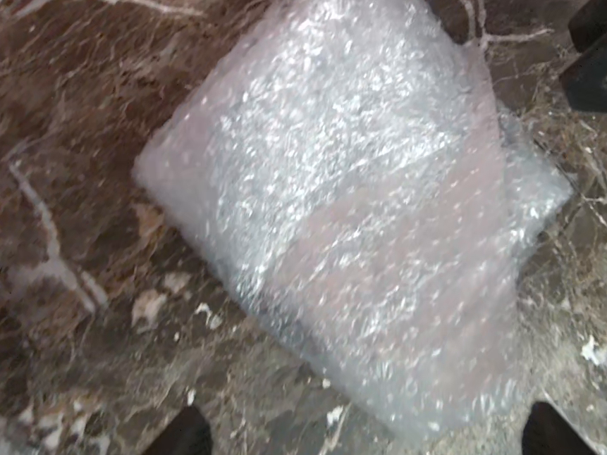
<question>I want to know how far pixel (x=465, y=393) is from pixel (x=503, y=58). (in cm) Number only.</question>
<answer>17.2</answer>
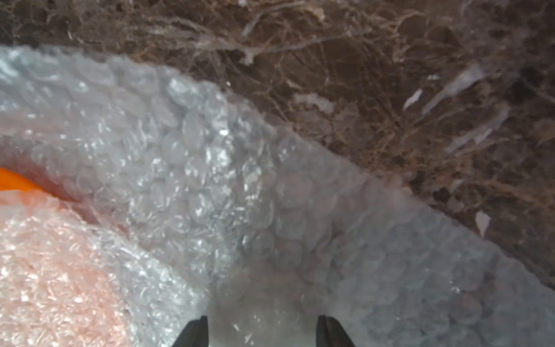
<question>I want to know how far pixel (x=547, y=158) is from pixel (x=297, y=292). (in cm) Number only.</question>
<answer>10.1</answer>
